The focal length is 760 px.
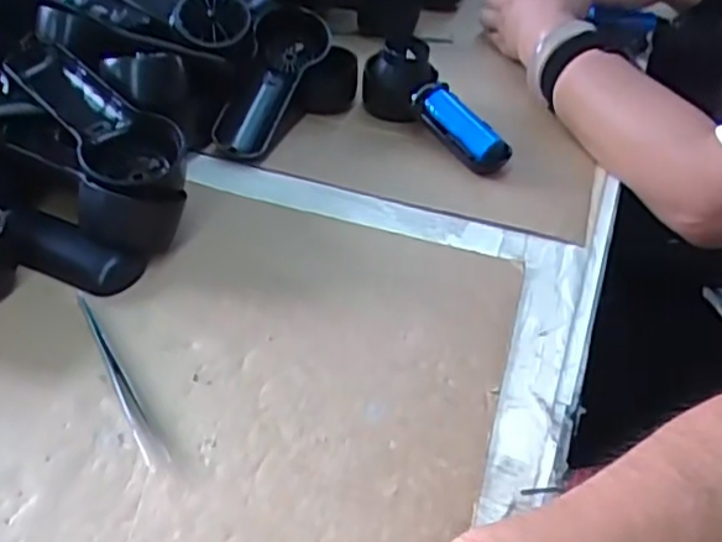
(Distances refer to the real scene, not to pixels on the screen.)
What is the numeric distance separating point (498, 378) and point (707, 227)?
8.69 inches

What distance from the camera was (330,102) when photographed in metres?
0.62

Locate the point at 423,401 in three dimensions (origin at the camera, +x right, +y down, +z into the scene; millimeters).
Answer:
(32, 67, 389)

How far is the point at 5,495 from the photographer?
323 mm

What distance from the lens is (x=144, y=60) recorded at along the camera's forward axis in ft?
1.66

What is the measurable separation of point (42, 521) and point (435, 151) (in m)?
0.39

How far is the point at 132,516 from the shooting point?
0.32 metres

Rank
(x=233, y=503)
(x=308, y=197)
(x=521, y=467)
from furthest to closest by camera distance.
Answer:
(x=308, y=197) → (x=521, y=467) → (x=233, y=503)

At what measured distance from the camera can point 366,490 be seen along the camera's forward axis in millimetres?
343

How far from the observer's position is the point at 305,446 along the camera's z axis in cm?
35.7

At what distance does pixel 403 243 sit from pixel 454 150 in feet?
0.37

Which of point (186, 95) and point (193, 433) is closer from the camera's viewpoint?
point (193, 433)

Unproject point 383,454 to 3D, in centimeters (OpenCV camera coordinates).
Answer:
(1.1, 8.6, 35.8)

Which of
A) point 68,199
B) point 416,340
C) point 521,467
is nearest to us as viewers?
point 521,467

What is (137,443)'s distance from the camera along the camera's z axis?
0.35 meters

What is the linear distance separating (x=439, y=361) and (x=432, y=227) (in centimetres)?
13.3

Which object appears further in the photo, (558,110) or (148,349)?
(558,110)

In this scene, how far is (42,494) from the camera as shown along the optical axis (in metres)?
0.33

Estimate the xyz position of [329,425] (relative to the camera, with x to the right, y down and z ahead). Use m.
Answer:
(-0.015, 0.075, 0.367)

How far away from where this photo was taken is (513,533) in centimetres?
26.8

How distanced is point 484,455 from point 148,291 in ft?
0.68

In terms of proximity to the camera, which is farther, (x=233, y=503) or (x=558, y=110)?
(x=558, y=110)

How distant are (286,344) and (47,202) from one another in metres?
0.19
